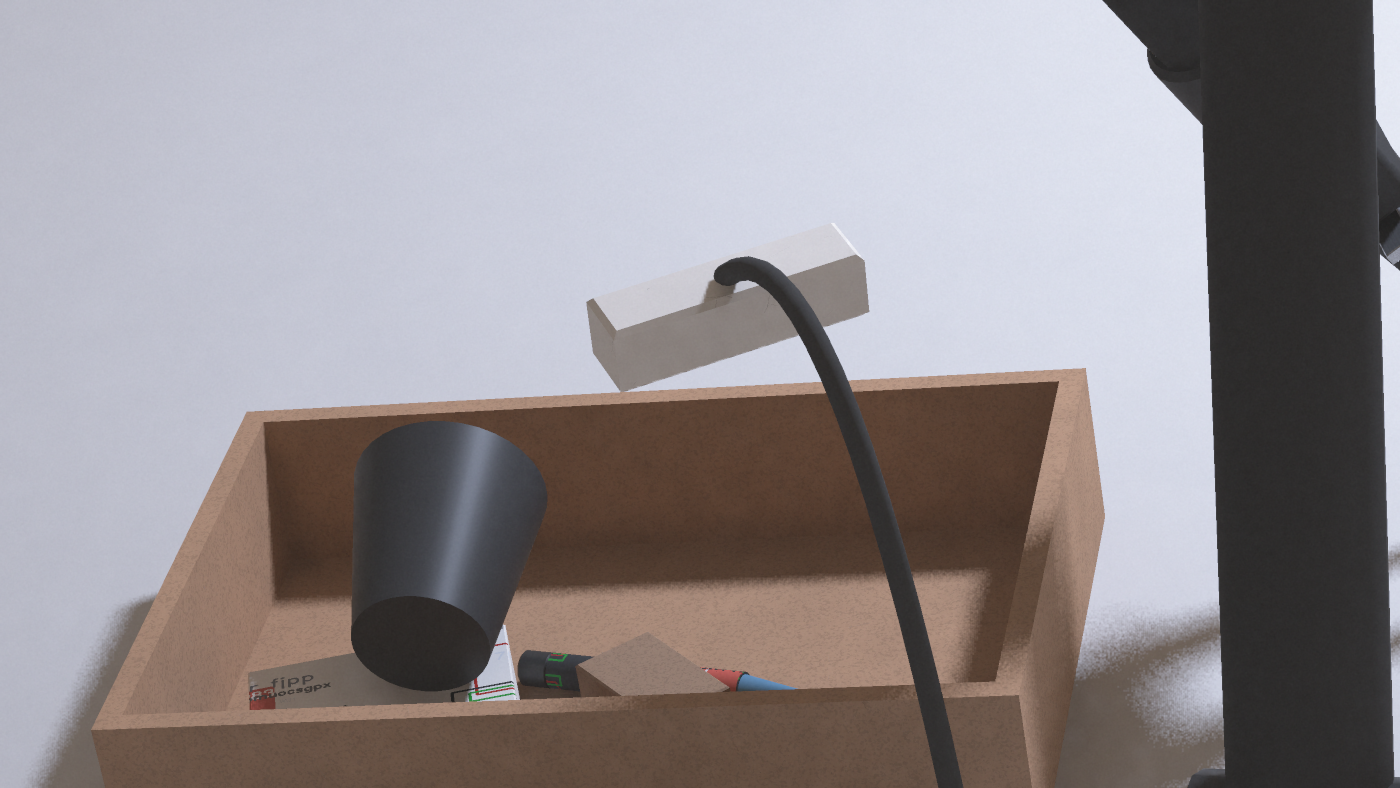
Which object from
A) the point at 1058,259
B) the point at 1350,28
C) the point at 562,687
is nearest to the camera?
the point at 1350,28

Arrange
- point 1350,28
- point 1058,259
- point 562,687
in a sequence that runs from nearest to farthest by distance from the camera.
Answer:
point 1350,28, point 562,687, point 1058,259

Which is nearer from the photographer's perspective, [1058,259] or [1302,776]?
[1302,776]

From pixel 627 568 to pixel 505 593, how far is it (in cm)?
15.5

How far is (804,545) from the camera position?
7.285 feet

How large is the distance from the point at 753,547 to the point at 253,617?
22.3cm

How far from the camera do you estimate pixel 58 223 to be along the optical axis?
8.651 ft

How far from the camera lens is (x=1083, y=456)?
7.065ft

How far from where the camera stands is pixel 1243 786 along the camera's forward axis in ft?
5.745

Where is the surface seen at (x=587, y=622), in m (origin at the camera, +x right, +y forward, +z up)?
(-0.049, 2.191, -0.100)

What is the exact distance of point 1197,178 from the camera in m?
2.482

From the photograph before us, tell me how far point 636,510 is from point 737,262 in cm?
60.9

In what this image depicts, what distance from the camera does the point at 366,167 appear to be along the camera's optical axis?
2.640m

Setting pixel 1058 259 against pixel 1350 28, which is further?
pixel 1058 259

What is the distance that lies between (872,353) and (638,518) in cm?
19.0

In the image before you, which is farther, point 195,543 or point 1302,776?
point 195,543

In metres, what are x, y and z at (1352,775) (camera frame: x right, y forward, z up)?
(0.226, 1.739, -0.132)

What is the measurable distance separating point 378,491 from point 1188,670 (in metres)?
0.345

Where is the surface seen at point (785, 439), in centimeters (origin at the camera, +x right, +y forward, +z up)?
(3.8, 220.4, -2.0)

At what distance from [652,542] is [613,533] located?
18 millimetres

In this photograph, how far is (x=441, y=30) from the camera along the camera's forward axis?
9.122 feet

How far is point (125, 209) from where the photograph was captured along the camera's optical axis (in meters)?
2.639

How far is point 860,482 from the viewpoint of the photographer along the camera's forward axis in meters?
1.575
